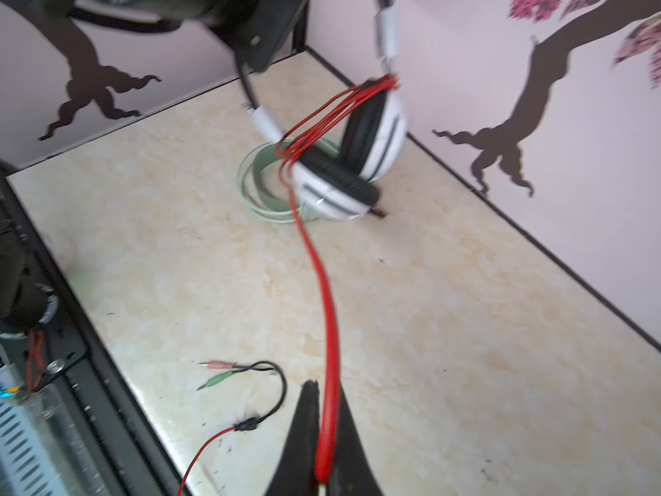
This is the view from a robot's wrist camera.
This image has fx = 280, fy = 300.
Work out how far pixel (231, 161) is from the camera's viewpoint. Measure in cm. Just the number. 55.6
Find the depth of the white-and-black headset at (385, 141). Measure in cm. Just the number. 26.9
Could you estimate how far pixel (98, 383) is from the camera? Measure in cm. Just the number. 36.8
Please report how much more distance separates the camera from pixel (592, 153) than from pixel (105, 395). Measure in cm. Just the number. 14.1
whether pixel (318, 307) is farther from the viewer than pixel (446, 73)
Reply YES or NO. NO
